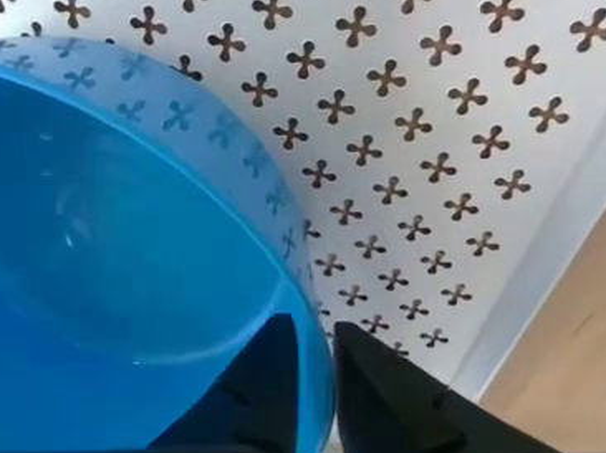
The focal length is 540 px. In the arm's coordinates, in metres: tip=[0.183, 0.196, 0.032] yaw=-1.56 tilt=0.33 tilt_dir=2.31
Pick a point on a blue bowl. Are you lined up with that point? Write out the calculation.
Blue bowl: at (20, 247)
Going straight down, the gripper lands at: (339, 266)
Gap right in the picture: about -0.089 m
Gap up in the picture: about -0.005 m, ignoring height (the point only appears above the landing spot because of the viewpoint)
Picture right, in the arm's axes = (cos(yaw), sin(yaw)) = (cos(-1.56), sin(-1.56)) = (0.011, -1.000)
Picture up, in the arm's axes = (-sin(yaw), cos(yaw)) = (1.000, 0.011)
Move = gap right * picture right + gap up * picture up = -0.089 * (0.011, -1.000) + (-0.005) * (1.000, 0.011) = (-0.006, 0.089) m
Target = tip + move = (0.183, 0.196) + (-0.006, 0.089) = (0.177, 0.285) m
Length of the move = sqrt((-0.006)^2 + 0.089^2) = 0.089 m
Lined up (within 0.02 m)? 0.089 >= 0.02, so no
